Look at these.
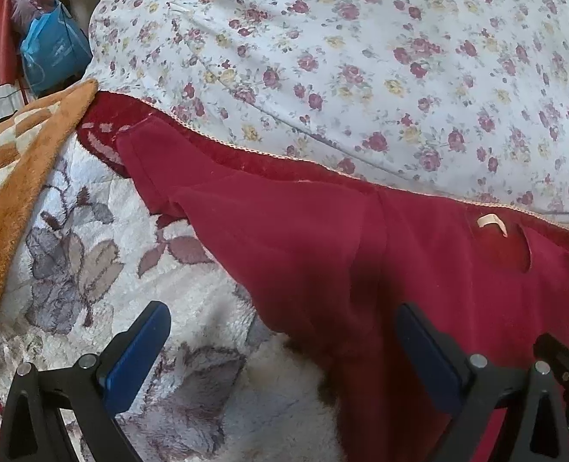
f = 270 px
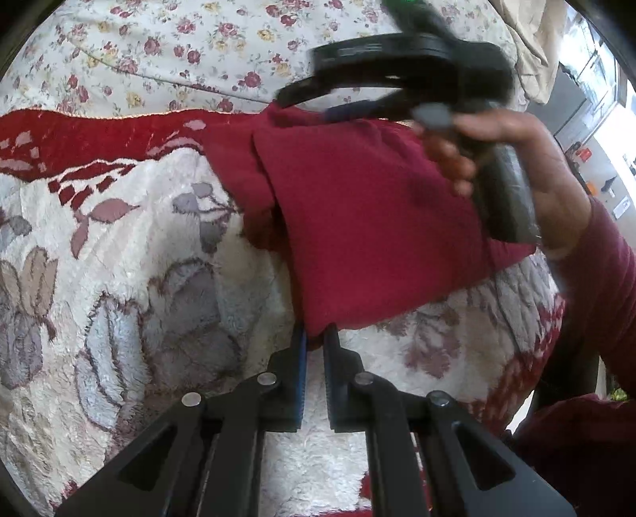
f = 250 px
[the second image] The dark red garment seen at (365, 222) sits 0.158 metres from the camera.
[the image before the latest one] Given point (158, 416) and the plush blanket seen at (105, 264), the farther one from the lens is the plush blanket seen at (105, 264).
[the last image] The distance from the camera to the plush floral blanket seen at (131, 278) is 0.128 metres.
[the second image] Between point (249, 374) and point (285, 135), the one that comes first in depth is point (249, 374).
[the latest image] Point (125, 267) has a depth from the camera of 0.131 metres.
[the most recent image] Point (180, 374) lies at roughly 0.102 metres from the camera.
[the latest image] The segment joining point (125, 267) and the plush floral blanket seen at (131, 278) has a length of 0.012 metres.
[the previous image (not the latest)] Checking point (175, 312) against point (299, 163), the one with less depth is point (175, 312).
